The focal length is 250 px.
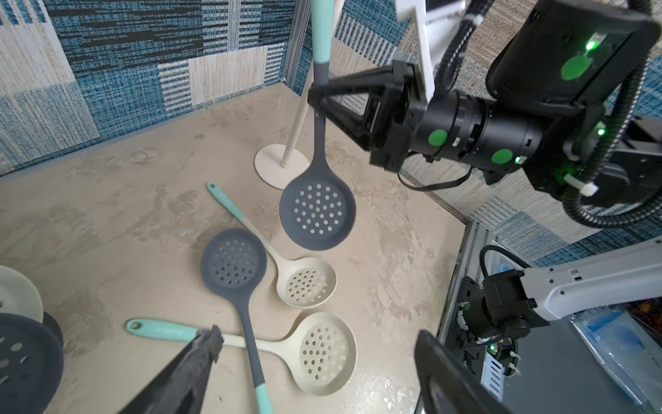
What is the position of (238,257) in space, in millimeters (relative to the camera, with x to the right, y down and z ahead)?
(-156, 78, 405)

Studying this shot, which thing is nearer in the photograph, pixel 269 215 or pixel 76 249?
pixel 76 249

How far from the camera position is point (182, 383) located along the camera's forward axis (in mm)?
67

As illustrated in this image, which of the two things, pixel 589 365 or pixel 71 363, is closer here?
pixel 71 363

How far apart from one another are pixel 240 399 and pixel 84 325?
22.4cm

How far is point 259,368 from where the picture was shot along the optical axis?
33.4 cm

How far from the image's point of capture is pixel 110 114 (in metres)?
0.463

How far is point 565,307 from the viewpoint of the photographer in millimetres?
388

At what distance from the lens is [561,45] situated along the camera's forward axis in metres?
0.175

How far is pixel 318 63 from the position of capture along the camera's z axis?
22.6 centimetres

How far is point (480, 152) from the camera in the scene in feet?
0.754

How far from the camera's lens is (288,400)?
347 millimetres

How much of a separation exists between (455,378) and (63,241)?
0.514 metres

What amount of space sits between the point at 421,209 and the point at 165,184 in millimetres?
611

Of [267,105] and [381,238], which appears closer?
[381,238]

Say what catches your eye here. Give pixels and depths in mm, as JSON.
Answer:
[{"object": "grey skimmer", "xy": [318, 212], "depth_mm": 342}]

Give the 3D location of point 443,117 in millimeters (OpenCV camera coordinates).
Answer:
(96, -73, 219)

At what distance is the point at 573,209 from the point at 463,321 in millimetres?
357
